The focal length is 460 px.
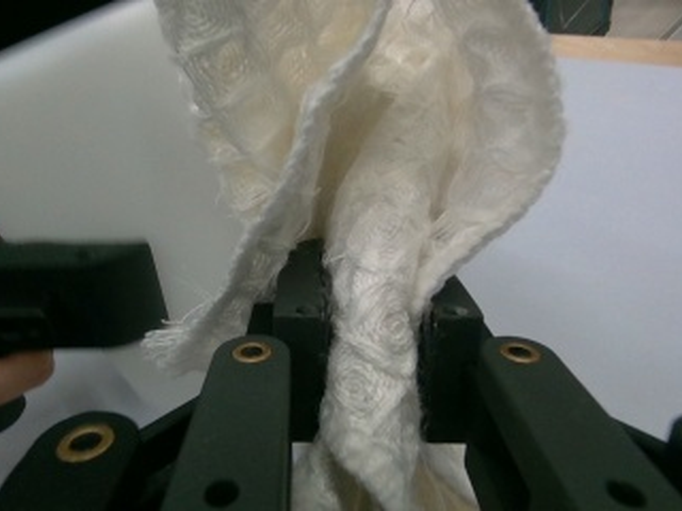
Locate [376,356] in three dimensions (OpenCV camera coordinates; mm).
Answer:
(6, 16, 76)

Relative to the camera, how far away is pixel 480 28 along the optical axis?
0.265 ft

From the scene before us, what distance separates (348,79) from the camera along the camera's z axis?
8.5 centimetres

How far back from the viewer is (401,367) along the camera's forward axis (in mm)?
76

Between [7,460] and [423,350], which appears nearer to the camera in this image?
[423,350]

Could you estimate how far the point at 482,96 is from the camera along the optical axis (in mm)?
84

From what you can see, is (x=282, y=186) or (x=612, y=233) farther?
(x=612, y=233)

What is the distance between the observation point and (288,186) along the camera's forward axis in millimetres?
86

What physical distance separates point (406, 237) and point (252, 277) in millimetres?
33

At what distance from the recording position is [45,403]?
0.772ft

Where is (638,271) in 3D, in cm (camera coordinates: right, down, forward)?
(13.9, 0.7, 22.1)

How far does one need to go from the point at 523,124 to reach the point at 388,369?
0.049 metres

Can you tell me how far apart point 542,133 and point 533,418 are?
1.94 inches

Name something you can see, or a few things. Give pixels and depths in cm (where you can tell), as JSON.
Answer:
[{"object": "cup", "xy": [50, 137]}, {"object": "cloth", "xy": [382, 160], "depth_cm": 9.0}]

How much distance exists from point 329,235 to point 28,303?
0.066 meters

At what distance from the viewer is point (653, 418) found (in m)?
0.173

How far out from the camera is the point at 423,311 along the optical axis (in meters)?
0.082

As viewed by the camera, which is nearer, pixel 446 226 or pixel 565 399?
pixel 565 399
